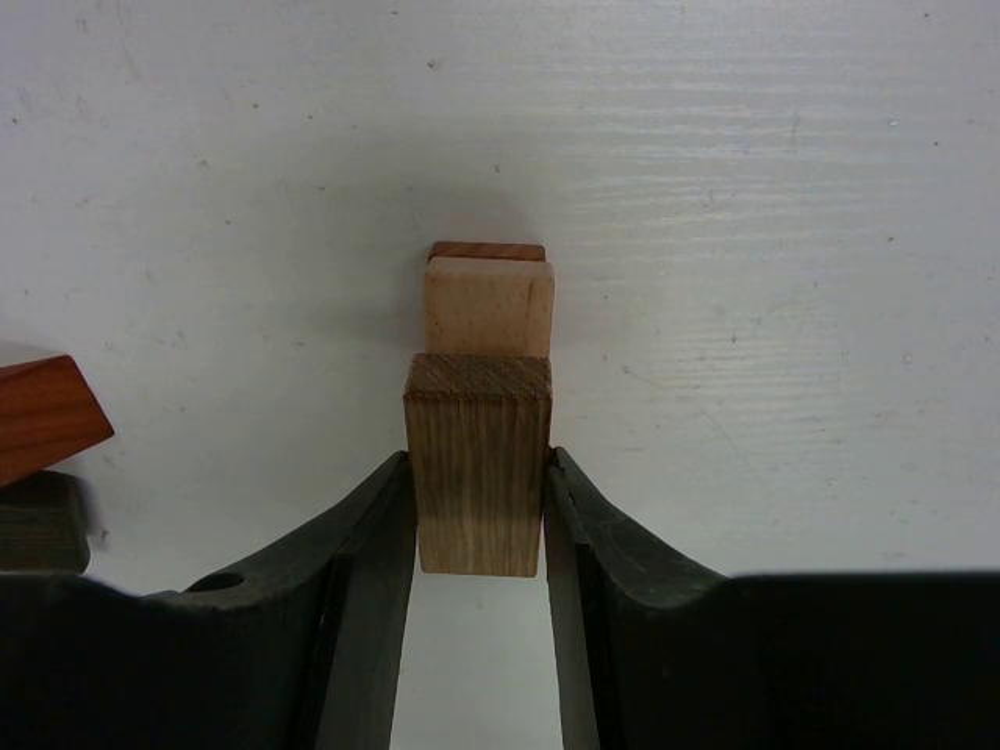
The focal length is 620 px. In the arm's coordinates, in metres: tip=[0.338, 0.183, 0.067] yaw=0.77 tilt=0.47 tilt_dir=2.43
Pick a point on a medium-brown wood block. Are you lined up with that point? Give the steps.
Medium-brown wood block: pixel (485, 305)
Going straight down, the gripper lands at: (481, 458)
Error right in the image ≈ 0.002 m
Error up in the image ≈ 0.036 m
Image right, in the arm's axes = (cos(yaw), sin(yaw)) = (cos(0.77), sin(0.77)) = (0.718, 0.696)
Image up, in the arm's axes = (-sin(yaw), cos(yaw)) = (-0.696, 0.718)
Move = error right * image right + error up * image up = 0.002 * (0.718, 0.696) + 0.036 * (-0.696, 0.718) = (-0.024, 0.027) m
Goal = tip + move = (0.338, 0.183) + (-0.024, 0.027) = (0.314, 0.210) m
Distance to move = sqrt((-0.024)^2 + 0.027^2) = 0.036 m
Lined up (within 0.02 m)? 0.036 >= 0.02, so no
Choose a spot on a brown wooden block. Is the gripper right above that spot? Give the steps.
Brown wooden block: pixel (477, 410)
Going straight down, the gripper lands at: (481, 458)
Error right in the image ≈ 0.001 m
Error up in the image ≈ 0.020 m
Image right, in the arm's axes = (cos(yaw), sin(yaw)) = (cos(0.77), sin(0.77)) = (0.718, 0.696)
Image up, in the arm's axes = (-sin(yaw), cos(yaw)) = (-0.696, 0.718)
Move = error right * image right + error up * image up = 0.001 * (0.718, 0.696) + 0.020 * (-0.696, 0.718) = (-0.013, 0.015) m
Goal = tip + move = (0.338, 0.183) + (-0.013, 0.015) = (0.325, 0.198) m
Distance to move = sqrt((-0.013)^2 + 0.015^2) = 0.01985 m
Lined up (within 0.02 m)? 0.01985 < 0.02, so yes
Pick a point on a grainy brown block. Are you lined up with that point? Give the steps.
Grainy brown block: pixel (491, 250)
Going straight down, the gripper lands at: (481, 458)
Error right in the image ≈ 0.002 m
Error up in the image ≈ 0.044 m
Image right, in the arm's axes = (cos(yaw), sin(yaw)) = (cos(0.77), sin(0.77)) = (0.718, 0.696)
Image up, in the arm's axes = (-sin(yaw), cos(yaw)) = (-0.696, 0.718)
Move = error right * image right + error up * image up = 0.002 * (0.718, 0.696) + 0.044 * (-0.696, 0.718) = (-0.029, 0.033) m
Goal = tip + move = (0.338, 0.183) + (-0.029, 0.033) = (0.309, 0.216) m
Distance to move = sqrt((-0.029)^2 + 0.033^2) = 0.044 m
Lined up (within 0.02 m)? 0.044 >= 0.02, so no
